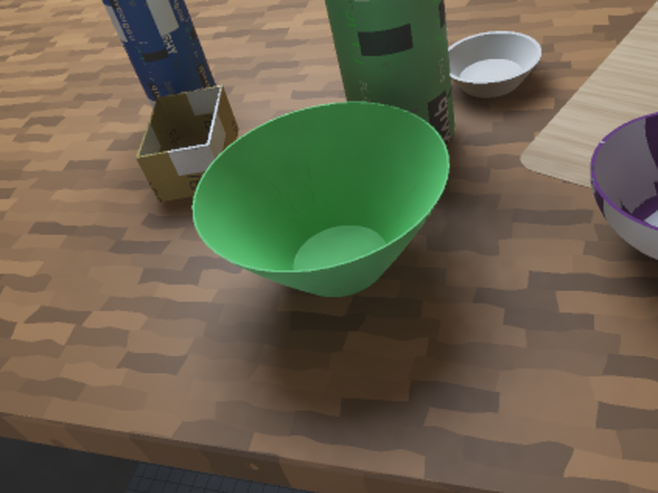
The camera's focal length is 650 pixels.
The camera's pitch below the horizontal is 43 deg.
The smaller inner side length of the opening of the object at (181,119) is 47 mm.
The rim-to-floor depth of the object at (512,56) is 15 mm.
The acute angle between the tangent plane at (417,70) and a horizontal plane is 90 deg.
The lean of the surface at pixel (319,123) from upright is 28 deg.
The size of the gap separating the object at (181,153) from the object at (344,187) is 53 mm.
